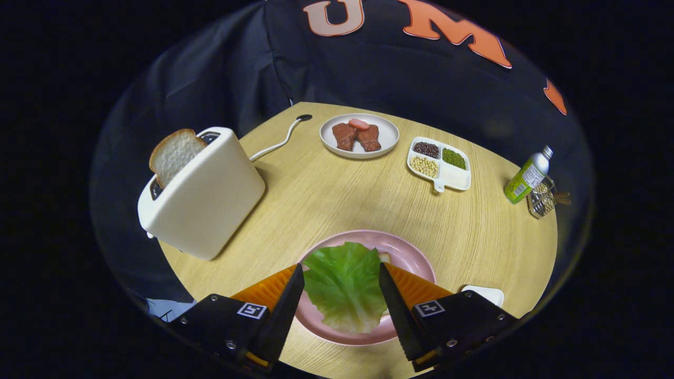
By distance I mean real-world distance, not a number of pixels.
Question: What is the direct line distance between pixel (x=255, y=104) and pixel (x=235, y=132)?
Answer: 8.3 inches.

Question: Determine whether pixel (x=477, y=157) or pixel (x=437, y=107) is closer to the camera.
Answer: Pixel (x=477, y=157).

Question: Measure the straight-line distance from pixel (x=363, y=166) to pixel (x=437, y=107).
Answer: 16.1 inches.

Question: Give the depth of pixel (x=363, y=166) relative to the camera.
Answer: 14.7 inches.

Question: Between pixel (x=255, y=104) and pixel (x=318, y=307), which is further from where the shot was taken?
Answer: Pixel (x=255, y=104).

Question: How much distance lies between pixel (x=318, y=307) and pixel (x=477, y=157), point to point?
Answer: 22.1 inches.

